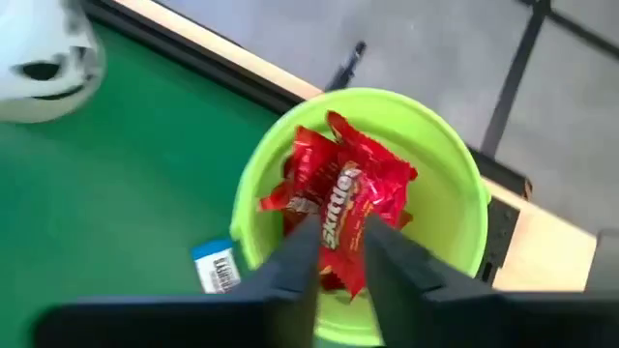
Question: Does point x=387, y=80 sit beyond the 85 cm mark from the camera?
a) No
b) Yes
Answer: b

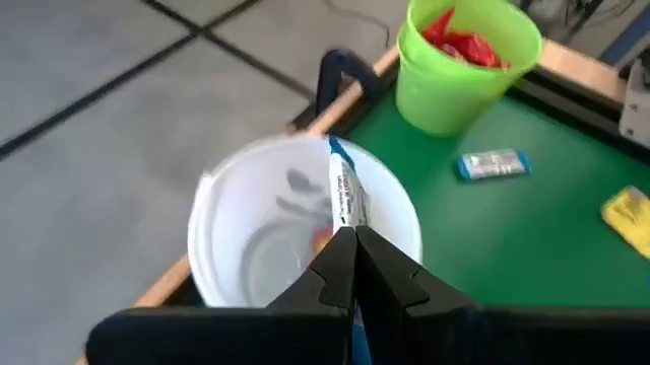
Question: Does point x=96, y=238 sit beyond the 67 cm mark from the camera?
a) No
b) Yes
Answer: b

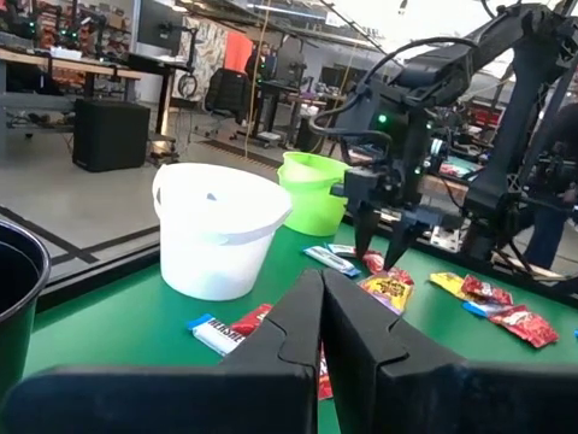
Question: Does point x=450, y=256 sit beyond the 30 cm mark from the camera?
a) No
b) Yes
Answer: b

